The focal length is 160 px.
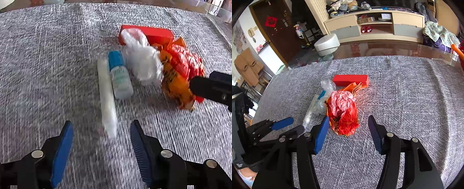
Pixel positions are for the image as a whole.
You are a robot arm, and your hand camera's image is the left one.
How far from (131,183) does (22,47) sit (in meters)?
0.201

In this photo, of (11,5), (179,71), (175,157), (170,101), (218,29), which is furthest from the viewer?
(218,29)

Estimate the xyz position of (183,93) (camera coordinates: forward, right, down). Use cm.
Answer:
(14.7, 6.7, 0.0)

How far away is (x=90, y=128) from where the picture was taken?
0.466 ft

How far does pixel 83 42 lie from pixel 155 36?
96 millimetres

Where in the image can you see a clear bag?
(142, 64)

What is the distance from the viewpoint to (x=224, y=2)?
1.186 m

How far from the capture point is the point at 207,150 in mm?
152

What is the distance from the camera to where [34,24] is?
193 millimetres

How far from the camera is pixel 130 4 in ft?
0.864

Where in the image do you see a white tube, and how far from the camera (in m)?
[108, 99], 0.150 m

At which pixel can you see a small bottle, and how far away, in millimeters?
(120, 79), 157 millimeters

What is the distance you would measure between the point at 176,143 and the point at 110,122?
0.243 feet

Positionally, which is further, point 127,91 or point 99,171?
point 127,91

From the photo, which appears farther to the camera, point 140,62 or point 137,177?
point 140,62

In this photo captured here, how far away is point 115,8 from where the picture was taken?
0.245 meters

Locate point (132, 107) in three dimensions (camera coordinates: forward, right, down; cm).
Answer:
(16.2, 1.7, 1.3)

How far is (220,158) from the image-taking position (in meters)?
0.149

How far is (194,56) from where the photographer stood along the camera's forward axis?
0.504 feet

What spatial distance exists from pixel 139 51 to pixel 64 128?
10.9 centimetres
